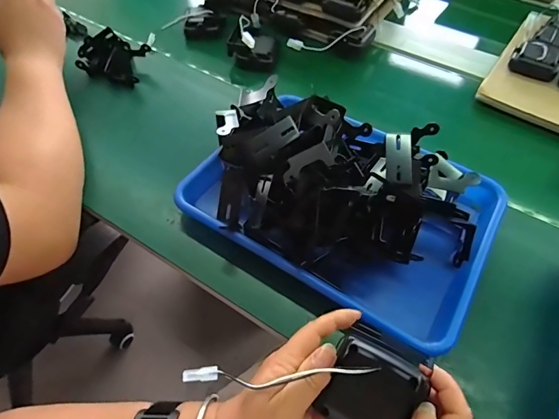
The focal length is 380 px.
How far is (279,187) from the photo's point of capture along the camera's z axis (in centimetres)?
39.1

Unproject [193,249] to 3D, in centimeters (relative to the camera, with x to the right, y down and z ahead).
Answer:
(-10.3, 4.8, 45.9)

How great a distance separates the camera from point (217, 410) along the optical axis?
30.2cm

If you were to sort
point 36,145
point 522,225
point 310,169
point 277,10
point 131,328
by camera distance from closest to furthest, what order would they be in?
point 310,169 < point 36,145 < point 522,225 < point 277,10 < point 131,328

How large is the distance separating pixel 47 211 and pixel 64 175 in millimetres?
57

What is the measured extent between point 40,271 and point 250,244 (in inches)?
8.75

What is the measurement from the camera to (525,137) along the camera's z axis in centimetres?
57.7

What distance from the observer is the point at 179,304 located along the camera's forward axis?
3.537ft

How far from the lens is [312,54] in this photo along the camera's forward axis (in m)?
0.681

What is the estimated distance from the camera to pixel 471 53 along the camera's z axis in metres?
0.992

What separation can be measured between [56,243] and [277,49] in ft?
1.506

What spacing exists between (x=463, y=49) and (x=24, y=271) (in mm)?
1072

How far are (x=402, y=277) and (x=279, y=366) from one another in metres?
0.203

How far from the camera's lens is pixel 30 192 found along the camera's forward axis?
14.92 inches

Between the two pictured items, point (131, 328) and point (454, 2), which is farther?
point (131, 328)

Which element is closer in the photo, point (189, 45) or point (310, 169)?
point (310, 169)

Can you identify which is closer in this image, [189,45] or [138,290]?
[189,45]

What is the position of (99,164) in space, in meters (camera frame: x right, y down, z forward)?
(-0.234, -0.058, 0.498)

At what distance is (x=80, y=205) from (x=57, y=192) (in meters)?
0.036

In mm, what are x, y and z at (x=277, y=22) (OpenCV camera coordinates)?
(-3, -354, 726)

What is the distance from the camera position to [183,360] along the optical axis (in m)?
1.068

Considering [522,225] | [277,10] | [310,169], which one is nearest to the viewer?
[310,169]

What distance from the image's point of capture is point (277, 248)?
0.423 m
